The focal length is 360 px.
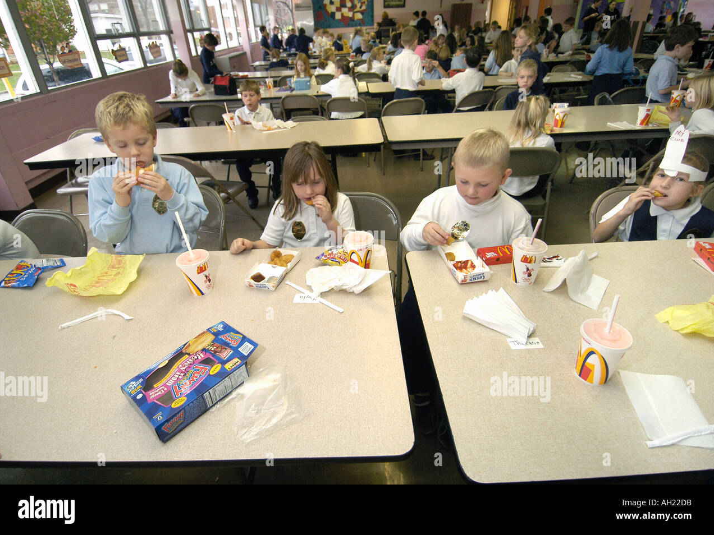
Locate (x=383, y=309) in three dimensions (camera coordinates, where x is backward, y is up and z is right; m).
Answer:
(-1.13, -0.13, 0.08)

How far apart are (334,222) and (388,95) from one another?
4.11 m

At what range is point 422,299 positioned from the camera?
115cm

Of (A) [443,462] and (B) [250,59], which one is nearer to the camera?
(A) [443,462]

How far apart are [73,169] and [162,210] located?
2.45m

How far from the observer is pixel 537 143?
256cm

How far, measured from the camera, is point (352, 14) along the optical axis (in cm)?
1450

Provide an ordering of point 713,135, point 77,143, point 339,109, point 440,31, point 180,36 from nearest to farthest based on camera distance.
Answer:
point 713,135, point 77,143, point 339,109, point 180,36, point 440,31

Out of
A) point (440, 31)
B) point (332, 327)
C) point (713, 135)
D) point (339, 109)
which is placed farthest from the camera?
point (440, 31)

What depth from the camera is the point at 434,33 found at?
12709 mm

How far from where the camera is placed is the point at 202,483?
4.73 feet

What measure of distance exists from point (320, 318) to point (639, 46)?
10019mm

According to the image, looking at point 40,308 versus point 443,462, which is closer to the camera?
point 40,308

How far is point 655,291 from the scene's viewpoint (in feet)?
3.76

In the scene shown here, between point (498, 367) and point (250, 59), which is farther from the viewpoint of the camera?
point (250, 59)

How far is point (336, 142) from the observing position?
283cm

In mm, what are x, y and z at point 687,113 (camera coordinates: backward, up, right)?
(-3124, 1314, 2820)

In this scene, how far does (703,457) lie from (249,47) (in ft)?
46.4

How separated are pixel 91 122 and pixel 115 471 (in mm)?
5368

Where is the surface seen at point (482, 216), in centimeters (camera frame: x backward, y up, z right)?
(-151, 21, 52)

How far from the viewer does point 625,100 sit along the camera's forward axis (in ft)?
13.1

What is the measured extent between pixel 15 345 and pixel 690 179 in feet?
7.72

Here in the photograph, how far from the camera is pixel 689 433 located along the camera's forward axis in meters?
0.74
